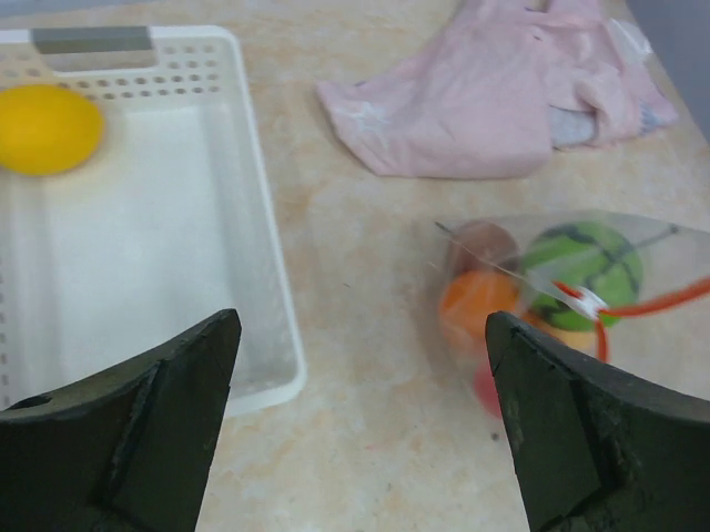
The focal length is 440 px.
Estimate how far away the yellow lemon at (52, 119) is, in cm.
34.0
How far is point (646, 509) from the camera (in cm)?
6.8
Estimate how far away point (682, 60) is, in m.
0.60
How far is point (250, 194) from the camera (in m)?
0.37
